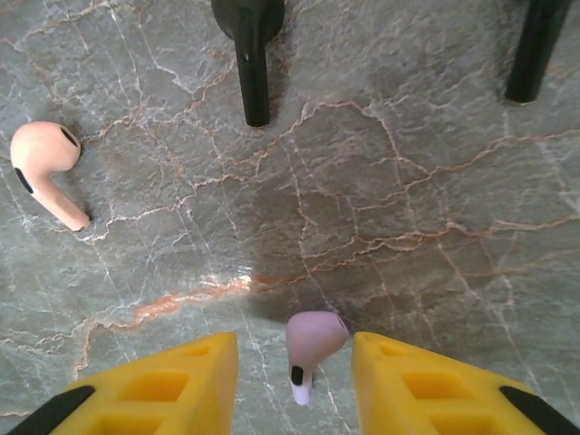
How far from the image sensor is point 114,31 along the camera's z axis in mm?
92

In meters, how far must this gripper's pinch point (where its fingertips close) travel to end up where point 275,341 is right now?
0.01

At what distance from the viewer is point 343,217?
0.296 ft

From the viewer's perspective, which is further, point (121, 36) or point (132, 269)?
point (132, 269)

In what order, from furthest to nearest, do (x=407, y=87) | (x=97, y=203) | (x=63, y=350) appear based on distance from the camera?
(x=63, y=350) > (x=97, y=203) > (x=407, y=87)

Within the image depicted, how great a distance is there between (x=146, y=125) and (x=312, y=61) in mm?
49

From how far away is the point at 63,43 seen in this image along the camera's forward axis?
0.318 feet

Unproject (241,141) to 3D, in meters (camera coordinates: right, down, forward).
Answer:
(-0.013, -0.019, 0.091)

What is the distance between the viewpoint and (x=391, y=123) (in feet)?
0.27

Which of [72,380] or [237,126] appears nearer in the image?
[237,126]

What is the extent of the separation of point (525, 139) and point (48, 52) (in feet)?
0.41

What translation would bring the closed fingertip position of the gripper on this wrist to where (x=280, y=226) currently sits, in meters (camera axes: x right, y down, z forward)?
(-0.004, -0.032, 0.002)

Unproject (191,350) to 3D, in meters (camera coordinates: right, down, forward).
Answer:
(-0.023, 0.030, 0.079)

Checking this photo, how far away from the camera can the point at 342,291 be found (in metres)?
0.10

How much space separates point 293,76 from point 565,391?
0.10m

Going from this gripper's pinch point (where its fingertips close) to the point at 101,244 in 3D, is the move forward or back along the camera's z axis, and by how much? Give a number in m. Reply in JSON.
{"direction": "forward", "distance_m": 0.020}

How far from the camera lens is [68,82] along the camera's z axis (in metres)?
0.10

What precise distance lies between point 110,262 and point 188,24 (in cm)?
7.6

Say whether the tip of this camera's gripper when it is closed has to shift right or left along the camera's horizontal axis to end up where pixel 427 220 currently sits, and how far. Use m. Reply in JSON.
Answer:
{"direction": "right", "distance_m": 0.032}

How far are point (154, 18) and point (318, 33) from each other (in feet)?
0.14

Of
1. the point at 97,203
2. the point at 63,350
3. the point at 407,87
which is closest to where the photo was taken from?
the point at 407,87

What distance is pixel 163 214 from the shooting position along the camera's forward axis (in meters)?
0.10

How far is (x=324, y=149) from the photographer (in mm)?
87

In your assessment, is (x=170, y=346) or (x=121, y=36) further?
(x=170, y=346)

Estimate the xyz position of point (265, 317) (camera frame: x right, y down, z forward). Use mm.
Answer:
(-8, 30, 105)

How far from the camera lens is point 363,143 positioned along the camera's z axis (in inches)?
3.29
